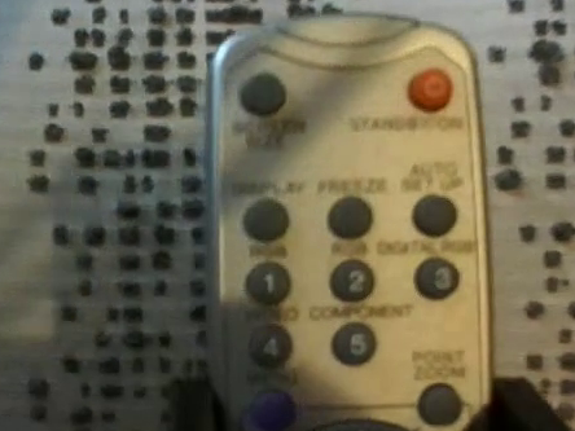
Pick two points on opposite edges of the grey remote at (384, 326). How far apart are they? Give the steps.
Actual span ≈ 4.6 cm
Opposite edges: (210, 326), (491, 326)
Span in pixels = 491 - 210 = 281 px
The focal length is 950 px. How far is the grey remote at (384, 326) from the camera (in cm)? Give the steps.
Distance from the camera = focal length · actual span / span in pixels = 950 · 4.6 / 281 = 15.6 cm
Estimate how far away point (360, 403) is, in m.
0.156
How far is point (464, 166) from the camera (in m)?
0.156
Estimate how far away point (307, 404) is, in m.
0.156
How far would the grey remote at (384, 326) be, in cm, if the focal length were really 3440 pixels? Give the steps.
Distance from the camera = focal length · actual span / span in pixels = 3440 · 4.6 / 281 = 56.3 cm
